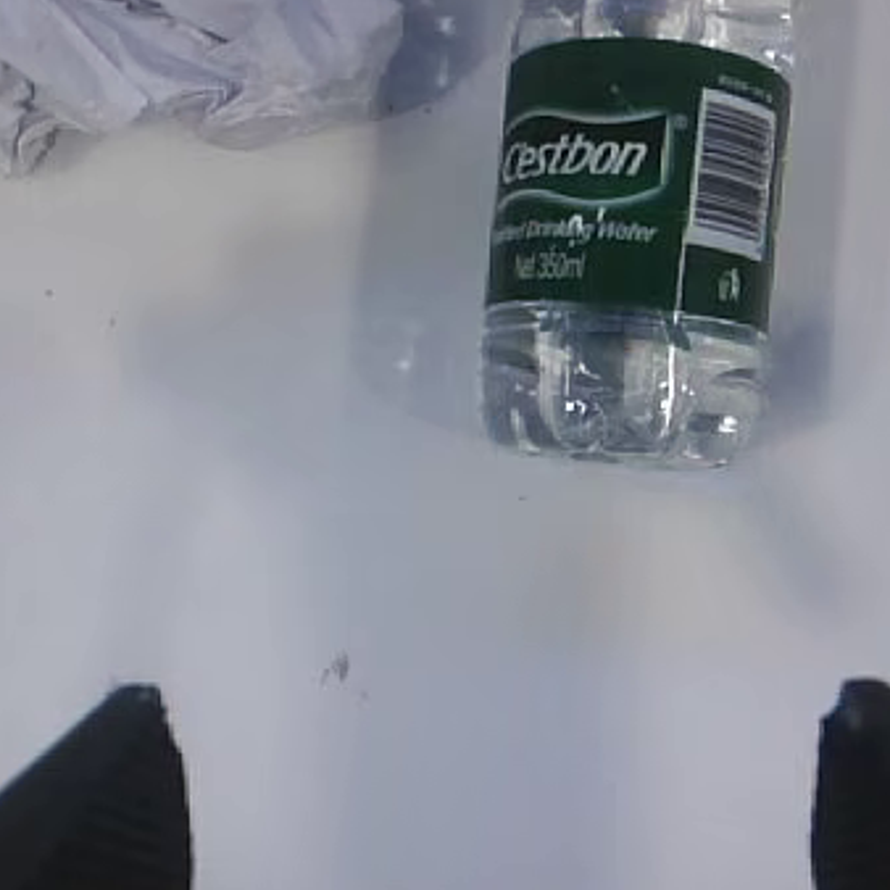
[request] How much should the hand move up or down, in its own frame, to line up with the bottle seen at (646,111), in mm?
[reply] up: 28 mm
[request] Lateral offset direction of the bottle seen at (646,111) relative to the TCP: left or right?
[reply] right
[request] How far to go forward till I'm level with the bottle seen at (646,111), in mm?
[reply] roughly 161 mm
